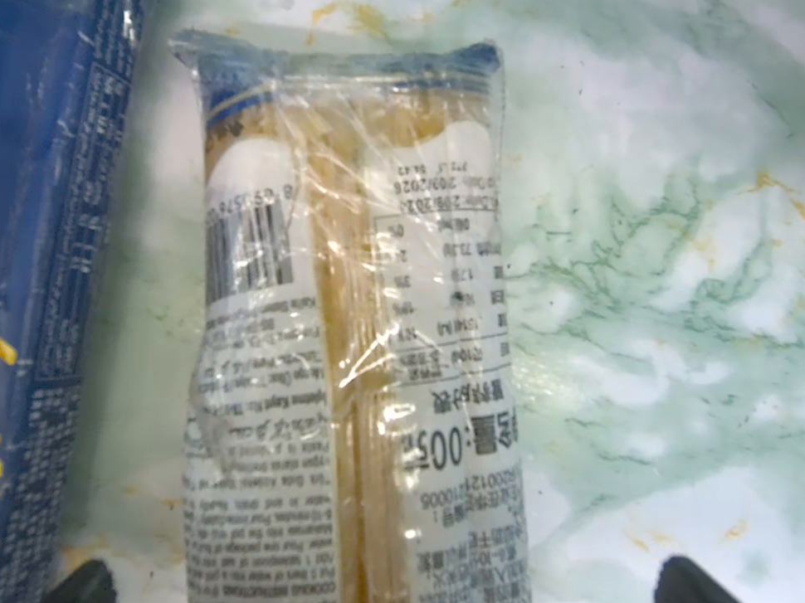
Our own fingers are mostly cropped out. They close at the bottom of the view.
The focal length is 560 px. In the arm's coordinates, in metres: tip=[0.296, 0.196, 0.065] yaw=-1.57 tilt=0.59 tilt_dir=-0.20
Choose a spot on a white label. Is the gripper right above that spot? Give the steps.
White label: at (259, 439)
Spot straight below the gripper: (354, 552)
Error right in the picture ~ -0.020 m
Error up in the picture ~ 0.021 m
Picture right, in the arm's axes = (cos(yaw), sin(yaw)) = (cos(-1.57), sin(-1.57)) = (0.001, -1.000)
Picture up, in the arm's axes = (-sin(yaw), cos(yaw)) = (1.000, 0.001)
Move = error right * picture right + error up * picture up = -0.020 * (0.001, -1.000) + 0.021 * (1.000, 0.001) = (0.021, 0.020) m
Target = tip + move = (0.296, 0.196) + (0.021, 0.020) = (0.317, 0.216) m
Length of the move = sqrt(0.021**2 + 0.020**2) = 0.029 m
Lined up (within 0.02 m)? 0.029 >= 0.02, so no
